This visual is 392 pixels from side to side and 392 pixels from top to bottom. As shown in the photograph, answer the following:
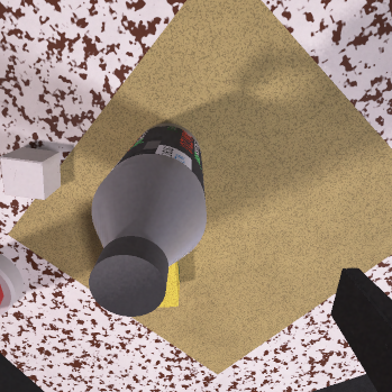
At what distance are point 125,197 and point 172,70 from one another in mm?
161

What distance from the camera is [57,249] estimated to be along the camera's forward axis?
0.324 m

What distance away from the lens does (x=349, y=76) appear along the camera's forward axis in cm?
25.1

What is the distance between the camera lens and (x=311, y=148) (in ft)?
0.910

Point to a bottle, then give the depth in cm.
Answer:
[147, 216], 12.8 cm

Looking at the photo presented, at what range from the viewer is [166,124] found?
0.853 ft

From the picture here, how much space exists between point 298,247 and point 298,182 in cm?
7.9

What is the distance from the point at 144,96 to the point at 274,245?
0.211m

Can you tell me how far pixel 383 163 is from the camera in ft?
0.932

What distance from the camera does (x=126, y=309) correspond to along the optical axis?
114 mm

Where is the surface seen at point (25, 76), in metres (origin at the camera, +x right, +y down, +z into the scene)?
(-0.156, -0.111, 0.247)

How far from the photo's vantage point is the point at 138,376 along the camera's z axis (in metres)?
0.412

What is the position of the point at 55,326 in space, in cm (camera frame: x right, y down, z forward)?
(-18.6, 17.1, 37.2)

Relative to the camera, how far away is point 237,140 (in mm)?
274

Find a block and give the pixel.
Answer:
[30,173]
